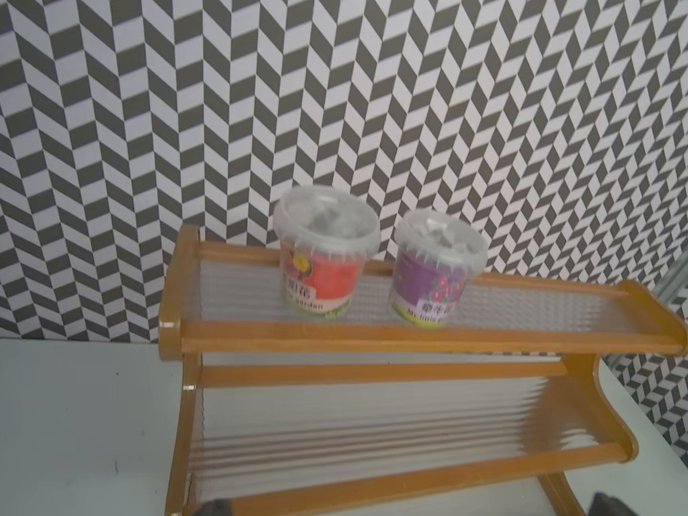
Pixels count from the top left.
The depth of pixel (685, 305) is 0.69 m.
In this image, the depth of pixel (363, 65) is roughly 0.45 m.
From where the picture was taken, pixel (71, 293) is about 0.55 m away.
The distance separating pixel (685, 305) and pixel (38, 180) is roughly 1.07 m.
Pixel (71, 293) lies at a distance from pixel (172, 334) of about 0.42 m.
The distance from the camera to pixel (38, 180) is 0.47 m.
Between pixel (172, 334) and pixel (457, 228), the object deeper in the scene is pixel (457, 228).
